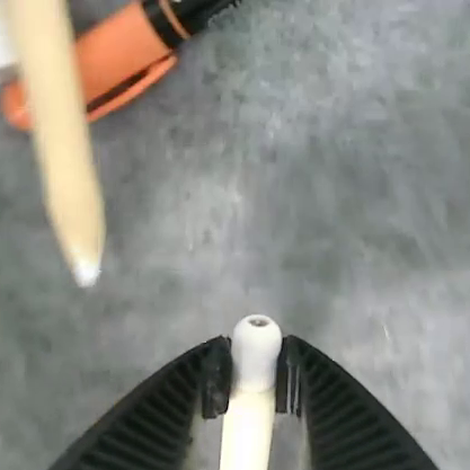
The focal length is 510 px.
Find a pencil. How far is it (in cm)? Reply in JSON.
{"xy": [38, 23], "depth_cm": 10.9}
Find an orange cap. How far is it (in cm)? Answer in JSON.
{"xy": [122, 55], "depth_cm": 11.7}
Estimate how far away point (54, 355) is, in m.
0.15
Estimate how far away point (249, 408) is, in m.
0.12
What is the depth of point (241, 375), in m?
0.12
